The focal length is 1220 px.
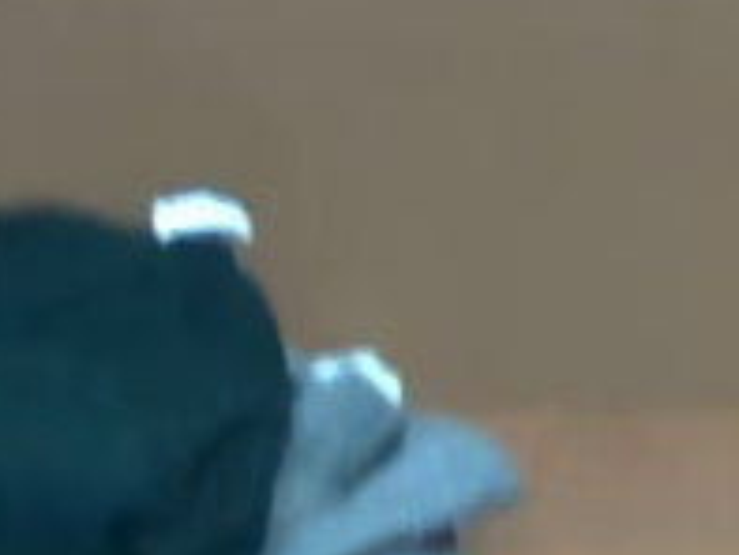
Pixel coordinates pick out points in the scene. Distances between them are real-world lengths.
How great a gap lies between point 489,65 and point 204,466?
27.9 cm

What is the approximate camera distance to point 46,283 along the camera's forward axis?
1.453 feet

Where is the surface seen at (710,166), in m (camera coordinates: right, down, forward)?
(0.164, -0.054, 0.573)

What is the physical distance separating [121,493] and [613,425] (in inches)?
12.18

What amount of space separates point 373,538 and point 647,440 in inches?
9.05

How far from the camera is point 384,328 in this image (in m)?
0.630

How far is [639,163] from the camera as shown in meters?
0.578

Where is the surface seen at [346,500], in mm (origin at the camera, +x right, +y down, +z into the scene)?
(-6, 74, 410)

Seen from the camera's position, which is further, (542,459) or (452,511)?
(542,459)

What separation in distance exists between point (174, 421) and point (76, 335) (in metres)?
0.067

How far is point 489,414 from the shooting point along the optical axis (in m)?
0.617

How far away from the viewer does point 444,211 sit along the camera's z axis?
602 mm

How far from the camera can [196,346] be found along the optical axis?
1.381ft

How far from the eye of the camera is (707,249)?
589mm

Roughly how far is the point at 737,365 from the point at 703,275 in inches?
2.14

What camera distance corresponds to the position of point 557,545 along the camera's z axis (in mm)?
495

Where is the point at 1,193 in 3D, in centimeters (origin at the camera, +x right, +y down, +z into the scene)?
(-16.7, -3.8, 62.9)

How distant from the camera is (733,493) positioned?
52.4 cm

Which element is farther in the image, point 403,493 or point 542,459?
point 542,459

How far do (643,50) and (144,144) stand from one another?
236 millimetres
